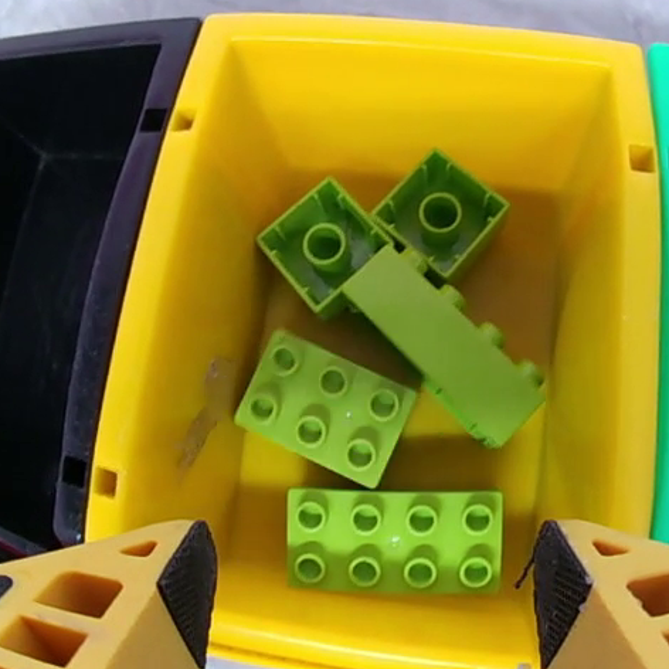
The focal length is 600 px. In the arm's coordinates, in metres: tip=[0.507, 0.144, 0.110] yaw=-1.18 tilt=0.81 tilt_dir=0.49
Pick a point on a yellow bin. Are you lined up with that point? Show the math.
Yellow bin: at (213, 175)
Spot straight below the gripper: (404, 511)
Error right in the image ≈ -0.046 m
Error up in the image ≈ 0.086 m
Image right, in the arm's axes = (cos(yaw), sin(yaw)) = (cos(-1.18), sin(-1.18)) = (0.381, -0.925)
Image up, in the arm's axes = (-sin(yaw), cos(yaw)) = (0.925, 0.381)
Move = error right × image right + error up × image up = -0.046 × (0.381, -0.925) + 0.086 × (0.925, 0.381) = (0.062, 0.075) m
Target = tip + move = (0.507, 0.144) + (0.062, 0.075) = (0.569, 0.219) m
Length of the move = √(0.062² + 0.075²) = 0.097 m
Lined up (within 0.02 m)? 0.097 ≥ 0.02, so no
